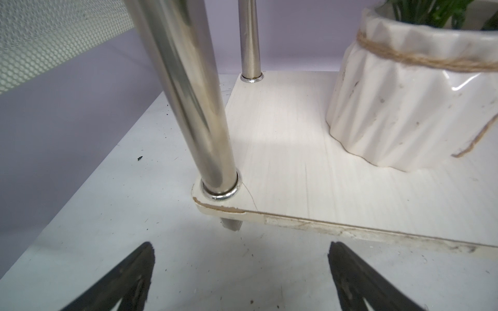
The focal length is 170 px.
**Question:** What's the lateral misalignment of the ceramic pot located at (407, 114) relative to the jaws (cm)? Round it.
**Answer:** right: 9 cm

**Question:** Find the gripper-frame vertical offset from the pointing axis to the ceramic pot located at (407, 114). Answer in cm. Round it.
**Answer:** up: 6 cm

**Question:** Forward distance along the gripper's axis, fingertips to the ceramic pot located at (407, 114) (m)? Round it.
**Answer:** approx. 0.04 m

